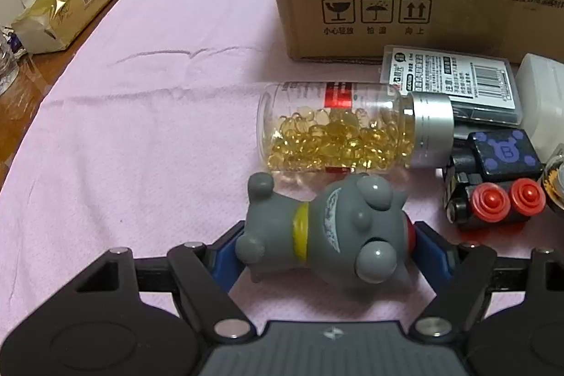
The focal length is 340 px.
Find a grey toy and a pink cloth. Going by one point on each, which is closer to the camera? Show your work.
Grey toy: pixel (355, 236), depth ≈ 12.2 cm
Pink cloth: pixel (139, 151), depth ≈ 19.7 cm
Compare the depths: 12.2 < 19.7
Closer: grey toy
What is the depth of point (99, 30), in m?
0.300
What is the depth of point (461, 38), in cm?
21.1
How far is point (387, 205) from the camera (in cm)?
13.0
